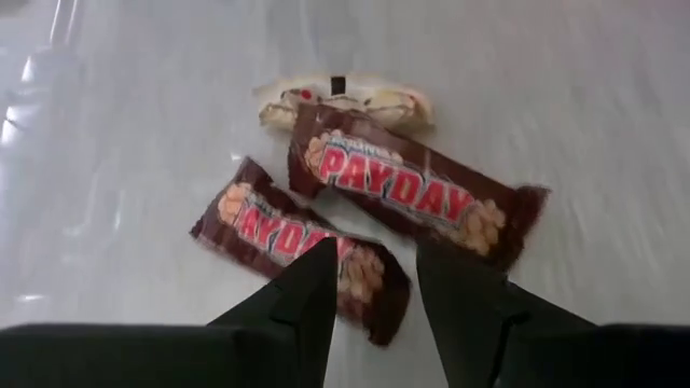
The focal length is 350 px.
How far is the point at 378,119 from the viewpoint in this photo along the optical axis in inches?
5.67

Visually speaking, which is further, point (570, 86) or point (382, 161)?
point (570, 86)

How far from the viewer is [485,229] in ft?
0.40

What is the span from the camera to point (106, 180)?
17.1 centimetres

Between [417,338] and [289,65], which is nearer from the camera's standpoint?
[417,338]

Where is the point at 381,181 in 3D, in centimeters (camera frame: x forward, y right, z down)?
(12.5, 1.2, -0.6)

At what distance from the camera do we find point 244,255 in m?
0.14

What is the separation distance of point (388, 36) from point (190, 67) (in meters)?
0.11

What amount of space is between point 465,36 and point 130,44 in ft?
0.61

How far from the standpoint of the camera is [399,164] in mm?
124

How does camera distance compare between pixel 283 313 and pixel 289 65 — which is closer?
pixel 283 313

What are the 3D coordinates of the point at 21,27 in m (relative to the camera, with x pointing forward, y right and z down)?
(0.220, -0.208, -0.108)

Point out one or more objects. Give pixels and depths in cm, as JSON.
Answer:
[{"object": "cream bar", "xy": [345, 102], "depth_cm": 14.8}]

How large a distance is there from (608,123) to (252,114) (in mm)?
159

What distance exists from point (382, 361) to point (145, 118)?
16.6 cm

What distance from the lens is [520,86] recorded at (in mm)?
156

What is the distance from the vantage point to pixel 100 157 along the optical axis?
17.7cm

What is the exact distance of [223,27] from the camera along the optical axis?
0.20 metres
